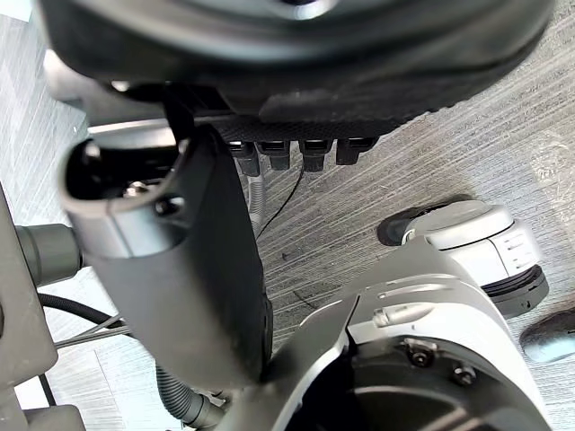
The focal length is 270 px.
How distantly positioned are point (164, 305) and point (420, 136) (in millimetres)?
621

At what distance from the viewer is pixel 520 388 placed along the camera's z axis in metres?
0.106

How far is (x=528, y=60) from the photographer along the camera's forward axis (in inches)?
18.43

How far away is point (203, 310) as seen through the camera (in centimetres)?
5.3

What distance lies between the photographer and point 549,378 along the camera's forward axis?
50.8 cm

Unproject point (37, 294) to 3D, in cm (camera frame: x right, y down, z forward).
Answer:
(-21.3, 6.5, 22.5)

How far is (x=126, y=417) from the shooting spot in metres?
1.276

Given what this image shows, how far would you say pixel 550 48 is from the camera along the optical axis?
450 millimetres

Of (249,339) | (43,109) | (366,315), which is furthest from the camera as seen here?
(43,109)

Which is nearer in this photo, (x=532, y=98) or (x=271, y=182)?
(x=532, y=98)

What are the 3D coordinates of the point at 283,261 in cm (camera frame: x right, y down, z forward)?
(-2.2, 12.7, 78.3)

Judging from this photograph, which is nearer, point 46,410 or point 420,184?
point 46,410

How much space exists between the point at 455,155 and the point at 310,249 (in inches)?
15.60

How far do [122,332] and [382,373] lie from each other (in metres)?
0.438

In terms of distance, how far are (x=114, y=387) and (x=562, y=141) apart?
71.83 inches

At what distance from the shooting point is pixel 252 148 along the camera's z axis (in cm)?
13.0

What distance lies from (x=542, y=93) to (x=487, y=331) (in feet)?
1.852

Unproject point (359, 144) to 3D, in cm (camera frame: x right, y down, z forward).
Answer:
(2.9, -3.1, 11.2)

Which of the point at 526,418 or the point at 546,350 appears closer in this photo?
the point at 526,418

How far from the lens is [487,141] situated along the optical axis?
511 mm

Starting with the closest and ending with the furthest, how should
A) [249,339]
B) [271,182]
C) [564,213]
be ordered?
1. [249,339]
2. [564,213]
3. [271,182]

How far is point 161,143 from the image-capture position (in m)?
0.052

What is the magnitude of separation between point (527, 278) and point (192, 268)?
0.339 metres
